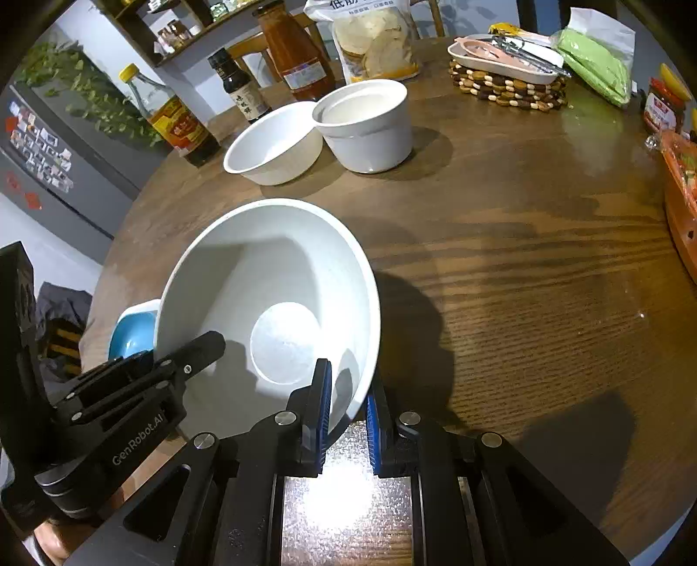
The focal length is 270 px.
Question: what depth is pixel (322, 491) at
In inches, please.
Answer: From the viewpoint of this photo, pixel (322, 491) is 5.4 inches away.

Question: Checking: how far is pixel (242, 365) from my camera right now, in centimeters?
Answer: Pixel (242, 365) appears at a camera distance of 16.9 centimeters.

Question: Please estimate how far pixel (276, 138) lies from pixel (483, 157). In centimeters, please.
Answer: The distance from pixel (276, 138) to pixel (483, 157) is 22.9 centimeters.

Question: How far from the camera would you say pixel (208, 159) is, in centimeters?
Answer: Pixel (208, 159) appears at a camera distance of 37.4 centimeters.

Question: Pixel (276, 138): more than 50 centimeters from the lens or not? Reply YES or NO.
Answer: NO.

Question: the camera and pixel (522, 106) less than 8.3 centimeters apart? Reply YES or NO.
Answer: NO.

